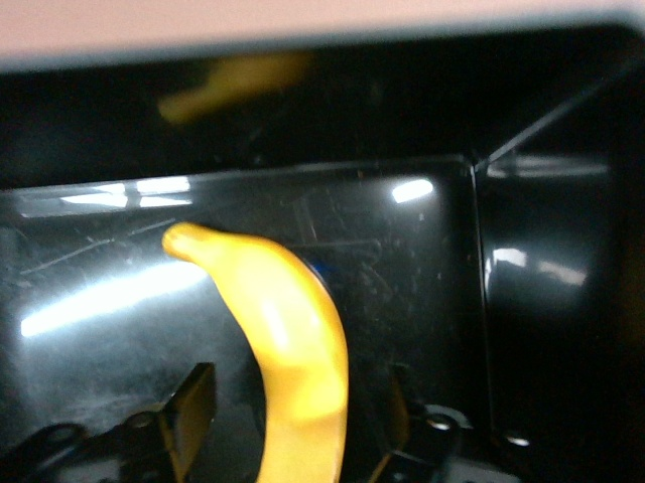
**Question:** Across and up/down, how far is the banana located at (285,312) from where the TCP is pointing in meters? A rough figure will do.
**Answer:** left: 0.00; up: 0.04

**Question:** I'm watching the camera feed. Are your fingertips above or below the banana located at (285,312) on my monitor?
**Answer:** below

